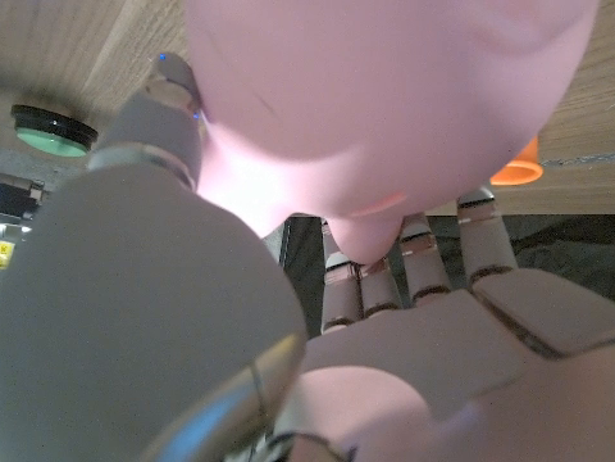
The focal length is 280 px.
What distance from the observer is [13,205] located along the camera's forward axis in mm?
274

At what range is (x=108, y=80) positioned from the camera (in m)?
0.304

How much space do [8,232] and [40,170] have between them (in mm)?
638

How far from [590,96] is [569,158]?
0.385 feet

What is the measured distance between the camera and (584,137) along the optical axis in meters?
0.237

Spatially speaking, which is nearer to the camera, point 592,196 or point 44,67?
point 44,67

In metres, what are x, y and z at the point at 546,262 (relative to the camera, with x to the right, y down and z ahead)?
(0.448, 0.054, 0.486)

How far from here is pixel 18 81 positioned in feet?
1.132

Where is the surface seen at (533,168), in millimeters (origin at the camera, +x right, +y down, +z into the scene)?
(202, -51, 234)

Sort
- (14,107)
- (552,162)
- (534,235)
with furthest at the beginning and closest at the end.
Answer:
(534,235) > (14,107) > (552,162)

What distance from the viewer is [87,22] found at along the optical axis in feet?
0.744

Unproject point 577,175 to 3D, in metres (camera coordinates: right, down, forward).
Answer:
(0.328, -0.063, 0.314)

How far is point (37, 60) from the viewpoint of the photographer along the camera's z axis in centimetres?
29.3

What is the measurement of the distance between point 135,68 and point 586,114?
383 mm

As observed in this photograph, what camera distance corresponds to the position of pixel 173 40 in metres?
0.226

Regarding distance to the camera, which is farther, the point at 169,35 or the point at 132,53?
the point at 132,53

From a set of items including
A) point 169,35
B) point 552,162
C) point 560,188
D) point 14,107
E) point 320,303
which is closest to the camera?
point 169,35

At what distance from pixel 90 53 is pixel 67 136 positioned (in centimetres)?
21.8

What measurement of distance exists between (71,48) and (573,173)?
0.523 metres

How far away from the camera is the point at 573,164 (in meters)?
0.290

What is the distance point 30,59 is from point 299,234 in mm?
803

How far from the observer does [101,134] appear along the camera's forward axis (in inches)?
18.70

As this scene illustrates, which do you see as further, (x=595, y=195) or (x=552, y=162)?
(x=595, y=195)
